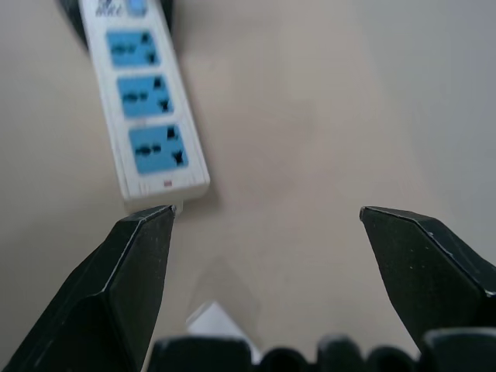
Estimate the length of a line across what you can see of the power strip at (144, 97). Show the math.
True span ≈ 5.5 cm
Edge pixels: (103, 107), (184, 89)
Span in pixels = √((184 − 103)² + (107 − 89)²) = 83 px
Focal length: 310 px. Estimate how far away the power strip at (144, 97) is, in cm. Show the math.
Depth = focal length × true span / span in pixels = 310 × 5.5 / 83 = 20.5 cm
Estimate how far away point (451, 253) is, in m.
0.064
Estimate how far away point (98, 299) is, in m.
0.058
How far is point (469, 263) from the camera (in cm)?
6.2
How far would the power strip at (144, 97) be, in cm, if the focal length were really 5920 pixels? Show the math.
Depth = focal length × true span / span in pixels = 5920 × 5.5 / 83 = 392.3 cm
